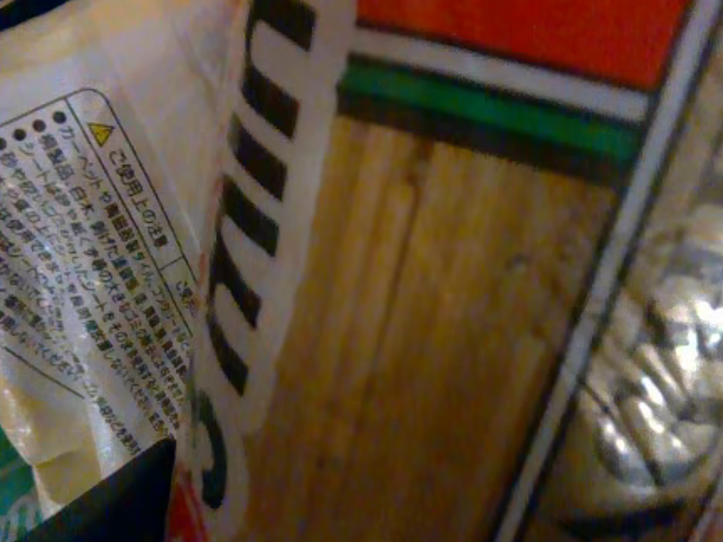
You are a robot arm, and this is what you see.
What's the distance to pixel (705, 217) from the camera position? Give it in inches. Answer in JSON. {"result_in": 1.9}
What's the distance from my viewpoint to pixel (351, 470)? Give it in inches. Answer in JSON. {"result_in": 2.3}
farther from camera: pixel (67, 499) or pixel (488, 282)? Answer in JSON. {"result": "pixel (67, 499)"}
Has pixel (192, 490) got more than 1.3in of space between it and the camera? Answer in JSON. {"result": true}
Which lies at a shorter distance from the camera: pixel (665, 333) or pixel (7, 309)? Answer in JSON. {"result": "pixel (665, 333)"}
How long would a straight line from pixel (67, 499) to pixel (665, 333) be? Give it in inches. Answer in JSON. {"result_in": 3.7}
